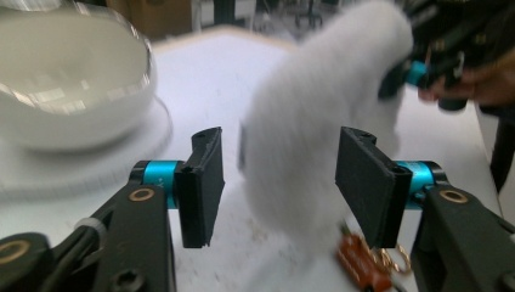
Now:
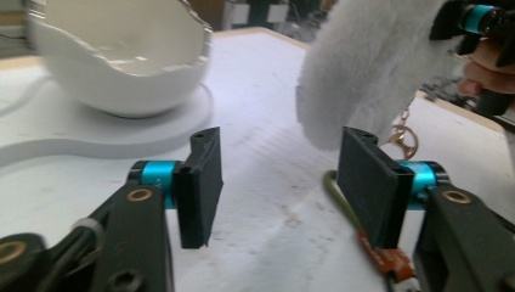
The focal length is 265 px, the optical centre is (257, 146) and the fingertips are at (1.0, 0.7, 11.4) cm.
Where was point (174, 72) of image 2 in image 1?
[116, 100]
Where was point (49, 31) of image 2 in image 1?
out of view
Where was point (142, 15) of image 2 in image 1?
[79, 41]
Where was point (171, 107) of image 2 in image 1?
[126, 131]
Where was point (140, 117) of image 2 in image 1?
[92, 150]
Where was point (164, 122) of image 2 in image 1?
[120, 148]
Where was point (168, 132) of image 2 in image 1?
[125, 158]
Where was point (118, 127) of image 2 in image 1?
[69, 164]
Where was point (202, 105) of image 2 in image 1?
[159, 122]
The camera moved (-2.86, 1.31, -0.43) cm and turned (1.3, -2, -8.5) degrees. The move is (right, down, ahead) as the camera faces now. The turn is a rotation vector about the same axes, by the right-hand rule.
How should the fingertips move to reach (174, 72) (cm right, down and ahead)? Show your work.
In image 1: (116, 100)
Lens distortion: small
Corrected for the turn = (116, 100) rotated by (-1.3, 2, 8.5) degrees = (136, 88)
Parallax in x = 136 − 174 = -38 px
Pixels from centre = 136 − 257 = -121 px
Depth = (focal length × move right − pixels from centre × move ahead) / parallax = (265 × (-2.86) − (-121) × (-0.43)) / (-38) = (-757.9 − 52.03) / (-38) = -809.93 / (-38) = 21.3 cm
Right of the camera = (x − centre x) × depth / focal length = (174 − 257) × 21.3 / 265 = -6.7 cm
Down from the camera = (y − centre y) × depth / focal length = (72 − 146) × 21.3 / 265 = -5.9 cm
From the fingertips = (right, down, depth) − fingertips = (-6.7, -5.9, 21.3) − (1.0, 0.7, 11.4) = (-7.7, -6.6, 9.9) cm
Is that point where the fingertips would close? no
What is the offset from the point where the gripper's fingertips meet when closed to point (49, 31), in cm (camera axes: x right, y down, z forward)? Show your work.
In image 1: out of view, so can't triangulate
Depth by eye ≈ 17.4 cm
Right of the camera ≈ -13.9 cm
Down from the camera ≈ -7.7 cm
From the fingertips = (right, down, depth) − fingertips = (-13.9, -7.7, 17.4) − (1.0, 0.7, 11.4) = (-14.9, -8.4, 6.0) cm
Is that point where the fingertips would close? no
